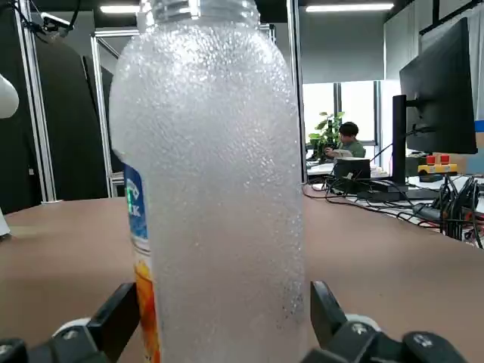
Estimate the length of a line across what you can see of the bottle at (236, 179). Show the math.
Actual span: about 7.0 cm
Opposite edges: (126, 187), (299, 176)
Span in pixels = sqrt((299 - 126)^2 + (187 - 176)^2) = 173 px
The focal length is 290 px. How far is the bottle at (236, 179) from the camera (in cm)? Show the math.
Depth = focal length * actual span / span in pixels = 290 * 7.0 / 173 = 11.7 cm
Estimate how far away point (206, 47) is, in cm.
10.7
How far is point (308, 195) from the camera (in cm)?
104.0
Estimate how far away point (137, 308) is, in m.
0.138
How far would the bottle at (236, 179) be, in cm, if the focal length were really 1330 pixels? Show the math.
Depth = focal length * actual span / span in pixels = 1330 * 7.0 / 173 = 53.8 cm
